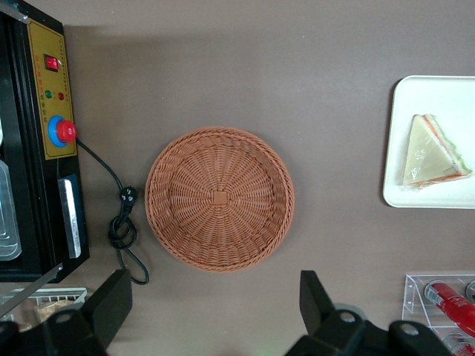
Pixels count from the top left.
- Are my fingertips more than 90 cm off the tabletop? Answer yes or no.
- no
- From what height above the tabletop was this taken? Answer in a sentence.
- It's 60.0 cm up.
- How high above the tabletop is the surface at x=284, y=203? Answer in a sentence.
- Its height is 5.0 cm.
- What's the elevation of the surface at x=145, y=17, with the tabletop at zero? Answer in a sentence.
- It's 0.0 cm up.
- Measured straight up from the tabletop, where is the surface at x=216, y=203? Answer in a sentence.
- It's 1.5 cm up.
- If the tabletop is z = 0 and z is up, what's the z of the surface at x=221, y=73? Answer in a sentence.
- It's 0.0 cm up.
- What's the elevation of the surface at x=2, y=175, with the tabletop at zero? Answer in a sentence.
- Its height is 13.0 cm.
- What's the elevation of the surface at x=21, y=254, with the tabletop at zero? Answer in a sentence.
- Its height is 11.5 cm.
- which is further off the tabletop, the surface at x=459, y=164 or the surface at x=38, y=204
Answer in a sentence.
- It's the surface at x=38, y=204.
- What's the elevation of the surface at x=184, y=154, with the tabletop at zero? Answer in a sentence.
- Its height is 2.4 cm.
